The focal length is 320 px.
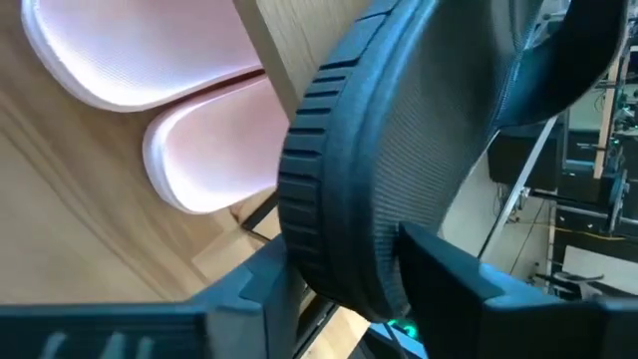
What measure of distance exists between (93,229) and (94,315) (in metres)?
0.20

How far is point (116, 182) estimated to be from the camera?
8.05 inches

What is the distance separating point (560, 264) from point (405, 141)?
462.4cm

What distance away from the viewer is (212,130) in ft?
0.80

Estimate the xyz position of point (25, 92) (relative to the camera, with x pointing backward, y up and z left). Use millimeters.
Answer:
(-167, 46, 156)

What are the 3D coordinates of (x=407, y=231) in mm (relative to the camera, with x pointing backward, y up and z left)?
(-95, -15, -24)

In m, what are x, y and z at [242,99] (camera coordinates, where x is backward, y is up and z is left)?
(-0.258, 0.065, 0.065)

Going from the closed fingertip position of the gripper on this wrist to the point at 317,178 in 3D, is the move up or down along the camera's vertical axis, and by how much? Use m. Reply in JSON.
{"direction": "up", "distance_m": 0.019}

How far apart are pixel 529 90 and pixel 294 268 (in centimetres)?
22.8

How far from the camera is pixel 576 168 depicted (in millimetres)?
3147

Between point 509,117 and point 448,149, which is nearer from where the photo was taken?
point 448,149

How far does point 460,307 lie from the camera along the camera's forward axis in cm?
6.6

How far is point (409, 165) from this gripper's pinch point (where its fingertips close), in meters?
0.03

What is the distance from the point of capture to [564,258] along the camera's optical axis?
3658 millimetres

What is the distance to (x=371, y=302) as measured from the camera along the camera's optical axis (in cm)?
8.4

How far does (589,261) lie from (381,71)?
4.56m

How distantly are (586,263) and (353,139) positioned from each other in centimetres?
458.7

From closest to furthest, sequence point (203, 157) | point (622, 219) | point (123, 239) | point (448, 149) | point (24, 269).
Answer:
1. point (448, 149)
2. point (24, 269)
3. point (123, 239)
4. point (203, 157)
5. point (622, 219)

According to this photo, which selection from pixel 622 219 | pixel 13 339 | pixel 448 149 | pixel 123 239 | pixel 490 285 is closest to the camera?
pixel 13 339

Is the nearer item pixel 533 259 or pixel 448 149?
pixel 448 149

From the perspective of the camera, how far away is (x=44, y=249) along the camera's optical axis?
0.604 ft

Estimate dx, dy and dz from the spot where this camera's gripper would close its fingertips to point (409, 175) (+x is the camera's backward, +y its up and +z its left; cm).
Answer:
(-0.8, 2.1, -2.0)

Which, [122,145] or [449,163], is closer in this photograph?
[449,163]

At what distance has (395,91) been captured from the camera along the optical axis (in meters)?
0.08

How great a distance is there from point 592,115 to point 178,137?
12.207 ft

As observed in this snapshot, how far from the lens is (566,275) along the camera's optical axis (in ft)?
12.10

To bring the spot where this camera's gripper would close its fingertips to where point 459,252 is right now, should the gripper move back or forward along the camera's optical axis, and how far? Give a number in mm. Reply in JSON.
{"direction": "back", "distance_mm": 29}
